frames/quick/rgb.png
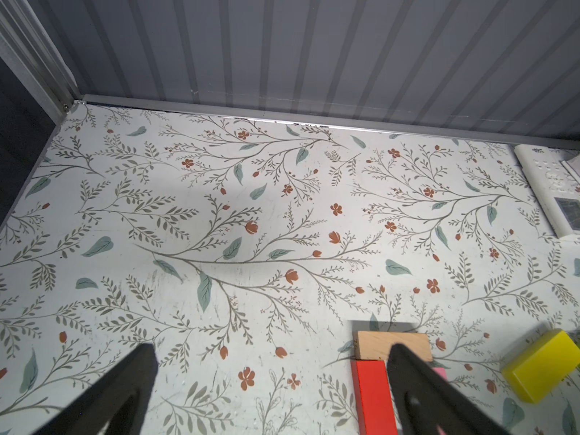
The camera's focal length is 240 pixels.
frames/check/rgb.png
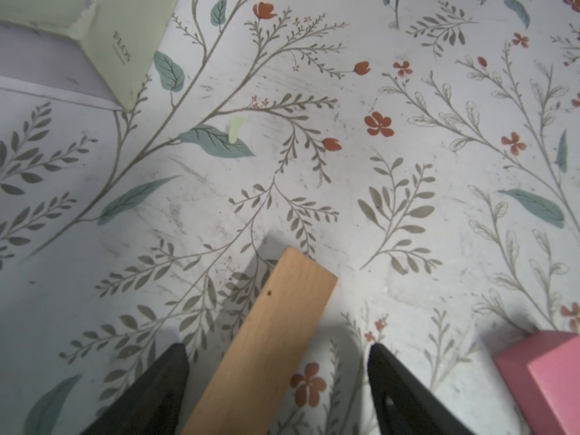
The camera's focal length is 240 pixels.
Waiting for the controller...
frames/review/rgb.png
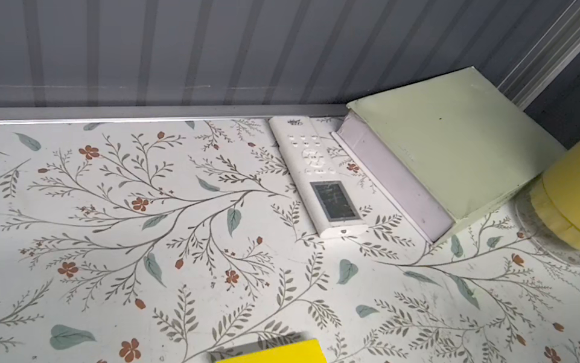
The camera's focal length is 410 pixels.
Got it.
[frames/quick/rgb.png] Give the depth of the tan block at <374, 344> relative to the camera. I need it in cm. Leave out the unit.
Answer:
25
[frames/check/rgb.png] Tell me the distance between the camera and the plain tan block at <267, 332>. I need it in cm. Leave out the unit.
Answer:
9
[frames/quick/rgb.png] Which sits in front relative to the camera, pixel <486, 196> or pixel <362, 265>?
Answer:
pixel <362, 265>
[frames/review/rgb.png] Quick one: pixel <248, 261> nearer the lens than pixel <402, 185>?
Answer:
Yes
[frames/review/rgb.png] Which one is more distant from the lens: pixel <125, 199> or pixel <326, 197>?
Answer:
pixel <326, 197>
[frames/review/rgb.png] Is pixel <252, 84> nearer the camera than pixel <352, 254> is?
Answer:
No
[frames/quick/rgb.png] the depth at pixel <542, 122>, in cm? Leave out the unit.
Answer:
48
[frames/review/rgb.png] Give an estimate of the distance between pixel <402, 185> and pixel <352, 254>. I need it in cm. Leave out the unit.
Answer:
11
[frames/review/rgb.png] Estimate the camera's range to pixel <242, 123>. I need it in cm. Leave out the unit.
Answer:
49
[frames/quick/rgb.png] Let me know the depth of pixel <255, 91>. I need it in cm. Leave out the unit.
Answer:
40
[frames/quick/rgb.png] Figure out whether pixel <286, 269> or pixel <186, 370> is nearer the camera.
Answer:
pixel <186, 370>
